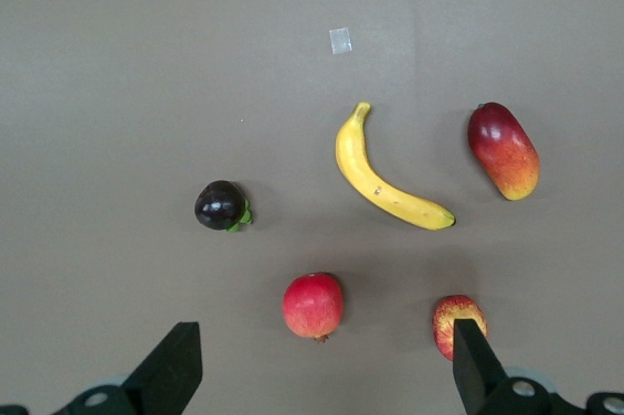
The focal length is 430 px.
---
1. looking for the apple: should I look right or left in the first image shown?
Right.
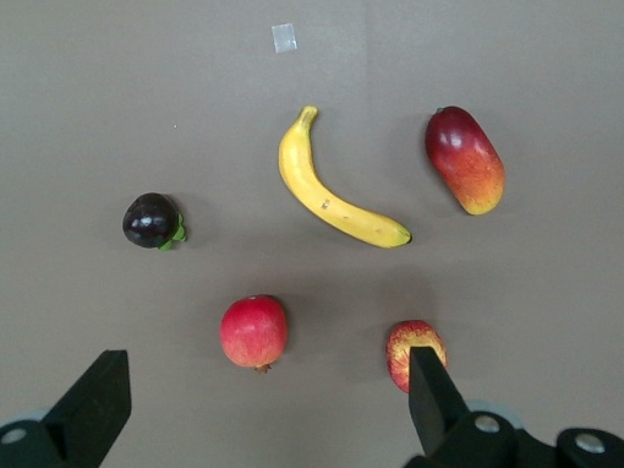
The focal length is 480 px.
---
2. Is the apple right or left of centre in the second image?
Right.
